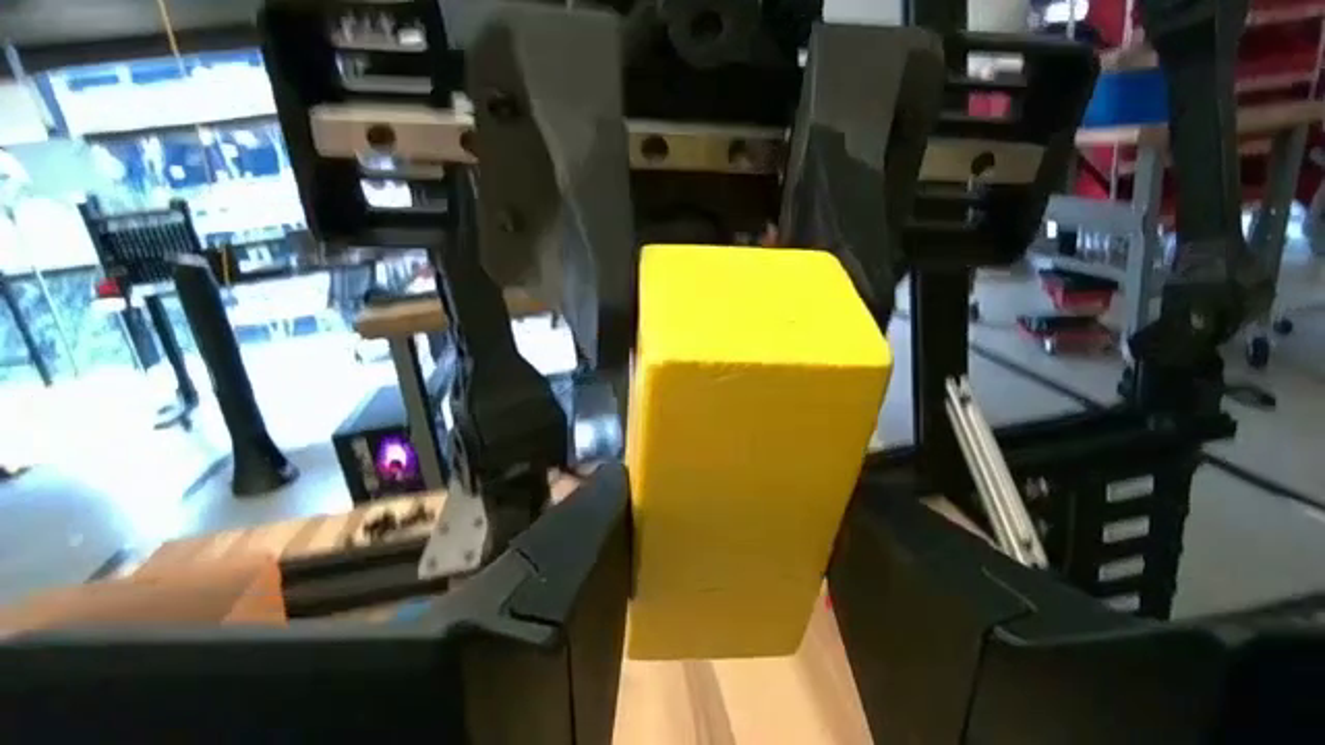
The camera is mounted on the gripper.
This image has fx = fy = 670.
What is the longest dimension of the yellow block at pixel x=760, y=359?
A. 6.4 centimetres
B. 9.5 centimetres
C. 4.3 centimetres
A. 6.4 centimetres

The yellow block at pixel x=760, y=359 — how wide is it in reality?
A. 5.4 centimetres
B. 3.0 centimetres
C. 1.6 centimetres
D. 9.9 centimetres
B. 3.0 centimetres

